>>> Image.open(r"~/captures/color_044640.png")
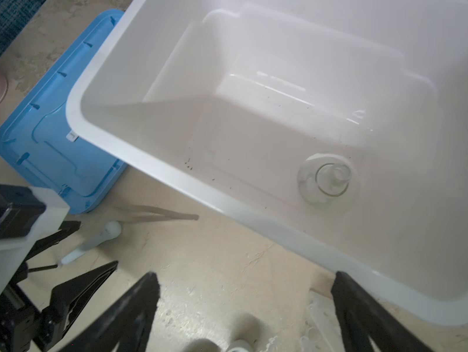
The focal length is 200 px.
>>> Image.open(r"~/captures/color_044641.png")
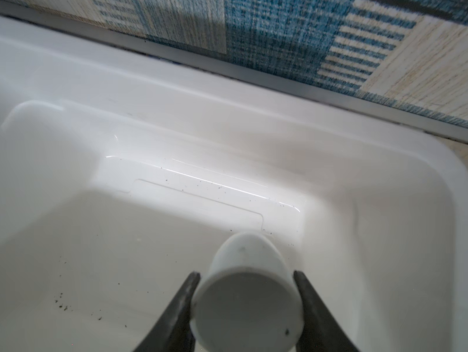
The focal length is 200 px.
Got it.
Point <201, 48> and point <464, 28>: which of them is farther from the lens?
Point <201, 48>.
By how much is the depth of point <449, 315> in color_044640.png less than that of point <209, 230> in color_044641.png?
145 millimeters.
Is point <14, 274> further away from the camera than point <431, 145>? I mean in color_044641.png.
Yep.
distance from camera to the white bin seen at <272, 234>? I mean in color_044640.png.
132 millimeters.
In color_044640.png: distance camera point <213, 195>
142 millimeters.
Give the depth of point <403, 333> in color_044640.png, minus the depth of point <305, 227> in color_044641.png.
-188 millimeters.
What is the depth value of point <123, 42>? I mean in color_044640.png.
188 millimeters.
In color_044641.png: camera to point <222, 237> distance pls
249 millimeters.
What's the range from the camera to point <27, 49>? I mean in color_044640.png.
446 millimeters.
